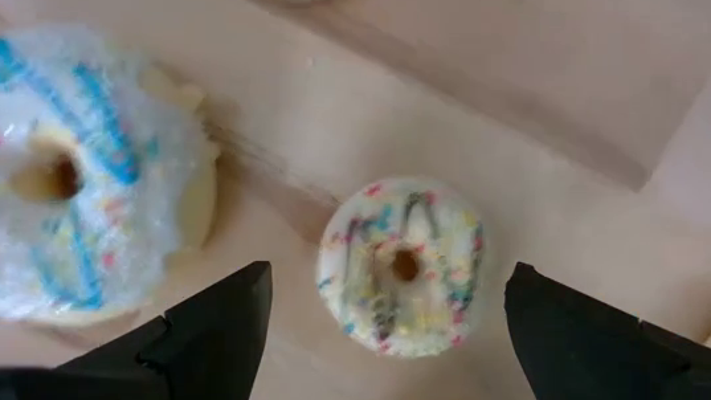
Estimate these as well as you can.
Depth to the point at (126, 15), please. I'd estimate 13.6 centimetres.
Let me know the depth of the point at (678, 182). Close to 12.2 centimetres.
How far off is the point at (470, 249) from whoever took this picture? It's 11.1 centimetres away.
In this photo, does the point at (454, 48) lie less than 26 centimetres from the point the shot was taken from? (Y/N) Y
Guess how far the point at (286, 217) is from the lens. Depth: 13.3 centimetres.
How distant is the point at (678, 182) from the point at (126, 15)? The distance is about 17.4 centimetres.
